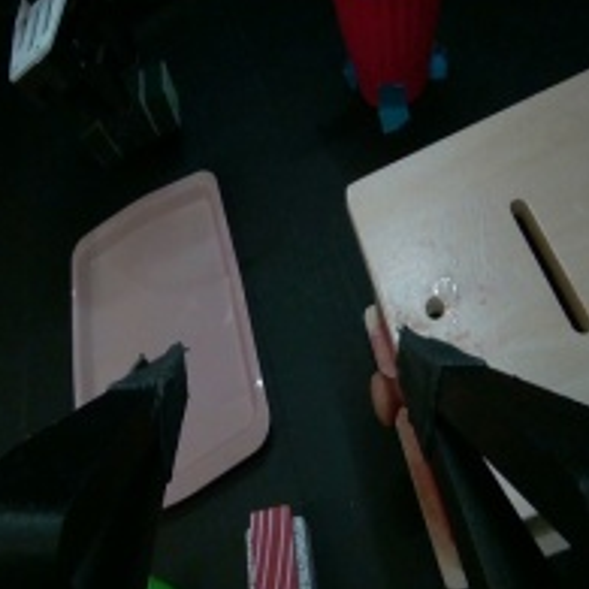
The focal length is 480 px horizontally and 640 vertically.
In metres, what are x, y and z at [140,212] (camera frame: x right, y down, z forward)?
(-0.142, -0.056, 0.430)

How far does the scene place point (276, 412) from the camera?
32.1cm

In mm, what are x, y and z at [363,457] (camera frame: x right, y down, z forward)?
(42, 75, 293)

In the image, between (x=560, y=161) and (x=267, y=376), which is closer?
(x=560, y=161)

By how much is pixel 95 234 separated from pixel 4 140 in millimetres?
238

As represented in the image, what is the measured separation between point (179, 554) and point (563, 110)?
11.21 inches

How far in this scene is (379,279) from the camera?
0.715 ft

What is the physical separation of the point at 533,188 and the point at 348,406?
0.482 feet

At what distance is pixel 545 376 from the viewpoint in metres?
0.184

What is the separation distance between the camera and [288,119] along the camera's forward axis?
0.436 meters

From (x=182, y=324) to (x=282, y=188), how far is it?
0.393 feet

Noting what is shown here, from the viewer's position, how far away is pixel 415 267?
8.52 inches

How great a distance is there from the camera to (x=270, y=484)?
302 mm

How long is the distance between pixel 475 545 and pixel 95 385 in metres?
0.346

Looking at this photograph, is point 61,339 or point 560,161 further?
point 61,339

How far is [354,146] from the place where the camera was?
1.310 ft

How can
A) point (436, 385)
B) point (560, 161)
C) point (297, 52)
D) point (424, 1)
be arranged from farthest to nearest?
point (297, 52) → point (424, 1) → point (560, 161) → point (436, 385)

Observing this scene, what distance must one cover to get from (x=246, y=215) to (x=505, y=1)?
0.263 m

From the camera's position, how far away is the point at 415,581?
0.257m

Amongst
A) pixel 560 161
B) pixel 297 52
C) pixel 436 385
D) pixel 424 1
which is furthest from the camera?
pixel 297 52

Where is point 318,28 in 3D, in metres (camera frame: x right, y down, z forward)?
(0.023, -0.198, 0.476)

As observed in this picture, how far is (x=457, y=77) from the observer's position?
15.67 inches

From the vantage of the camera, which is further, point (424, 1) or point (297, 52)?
point (297, 52)
